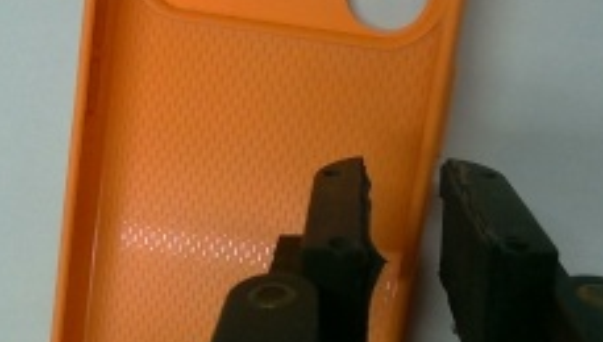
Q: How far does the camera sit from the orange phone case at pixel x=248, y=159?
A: approximately 12.5 centimeters
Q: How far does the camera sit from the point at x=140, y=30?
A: approximately 12.9 centimeters
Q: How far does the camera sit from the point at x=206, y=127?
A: approximately 12.7 centimeters
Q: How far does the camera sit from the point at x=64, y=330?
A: approximately 13.5 centimeters
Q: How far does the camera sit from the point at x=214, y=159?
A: approximately 12.7 centimeters
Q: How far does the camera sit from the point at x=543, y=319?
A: approximately 6.9 centimeters
